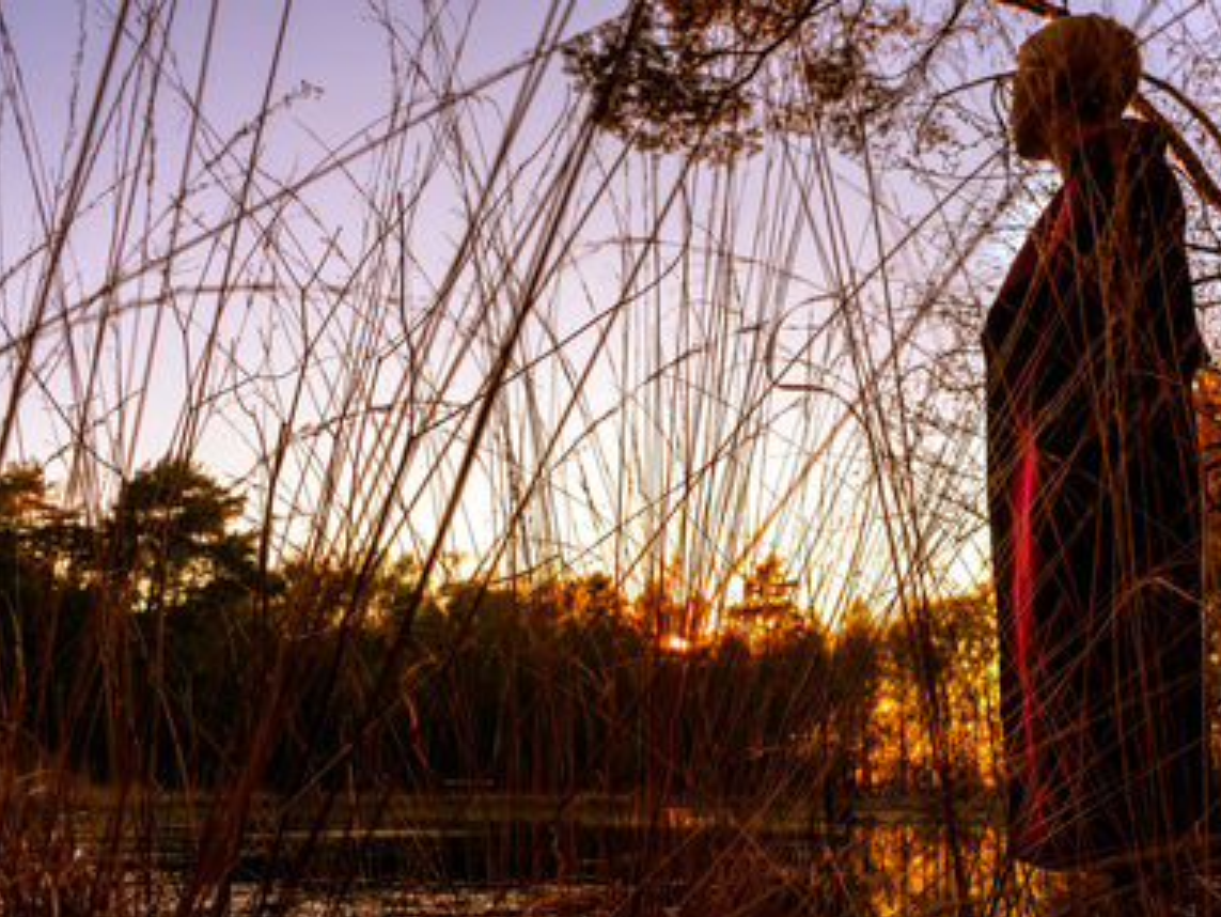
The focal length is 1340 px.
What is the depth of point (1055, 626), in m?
2.690
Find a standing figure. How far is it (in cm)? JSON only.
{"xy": [1094, 472], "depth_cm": 264.2}
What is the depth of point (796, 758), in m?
2.362
